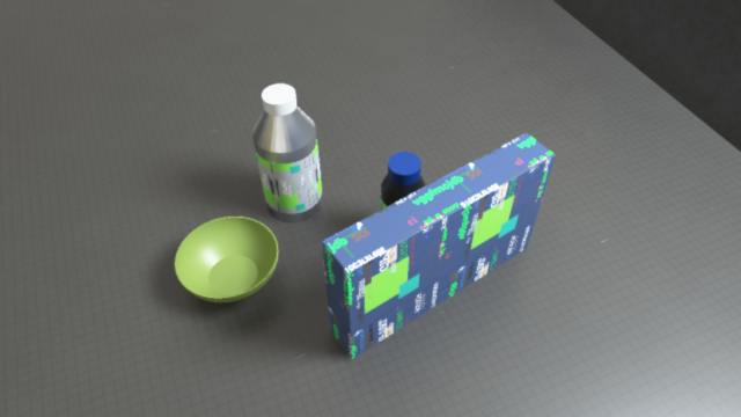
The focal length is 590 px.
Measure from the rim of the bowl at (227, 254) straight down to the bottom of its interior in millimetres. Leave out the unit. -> 32
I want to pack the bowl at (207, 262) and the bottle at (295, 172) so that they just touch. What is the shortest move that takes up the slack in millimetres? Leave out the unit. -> 33
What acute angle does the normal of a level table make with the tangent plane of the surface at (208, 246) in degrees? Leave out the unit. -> 42
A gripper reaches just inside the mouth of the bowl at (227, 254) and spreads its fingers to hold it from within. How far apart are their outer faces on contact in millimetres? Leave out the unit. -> 93
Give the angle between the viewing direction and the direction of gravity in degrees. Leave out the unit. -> 42
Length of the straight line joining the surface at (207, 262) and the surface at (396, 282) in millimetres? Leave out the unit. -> 209
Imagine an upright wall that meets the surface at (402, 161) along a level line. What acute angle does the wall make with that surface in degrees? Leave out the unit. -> 90
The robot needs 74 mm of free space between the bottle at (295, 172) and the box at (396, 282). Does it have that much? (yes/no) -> Yes
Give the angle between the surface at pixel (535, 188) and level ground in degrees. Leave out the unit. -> 90
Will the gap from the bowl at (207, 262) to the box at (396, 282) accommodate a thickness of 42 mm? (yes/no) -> Yes
